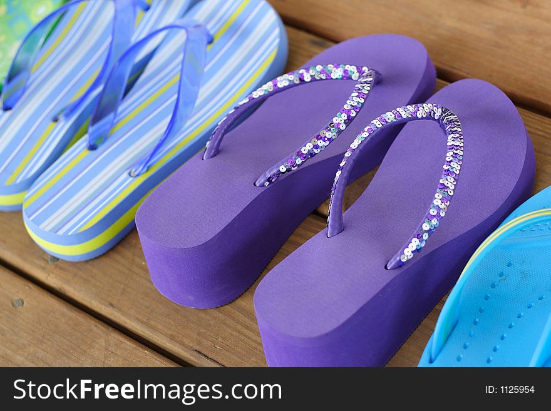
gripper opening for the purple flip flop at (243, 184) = 74 mm
